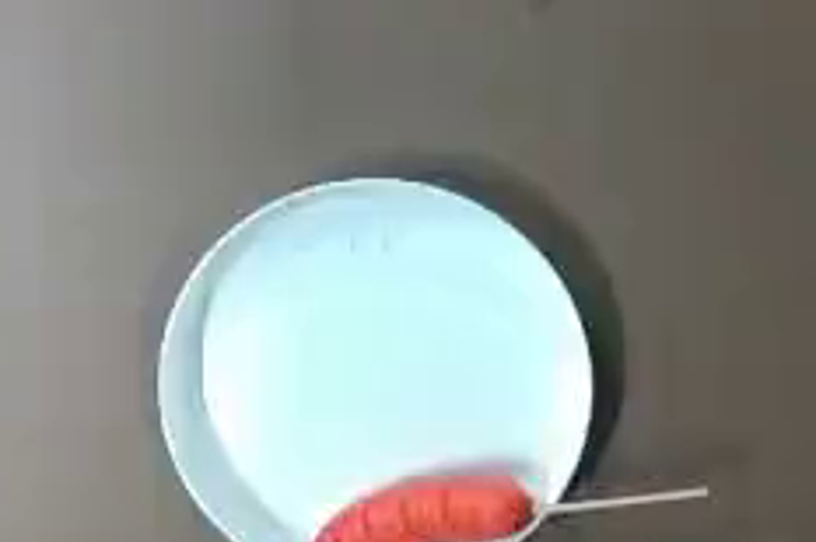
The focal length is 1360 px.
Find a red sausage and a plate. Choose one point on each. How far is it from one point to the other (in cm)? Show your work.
Red sausage: pixel (439, 512), depth ≈ 56.9 cm
Plate: pixel (369, 337), depth ≈ 58.4 cm
Offset across the image ≈ 7.7 cm
Depth offset = 58.4 - 56.9 = 1.5 cm
Total distance = sqrt(offset across the image^2 + depth offset^2) = sqrt(7.7^2 + 1.5^2) = 7.8 cm
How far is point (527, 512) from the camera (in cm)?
57.2
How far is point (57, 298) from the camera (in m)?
0.589
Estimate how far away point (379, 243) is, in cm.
57.9
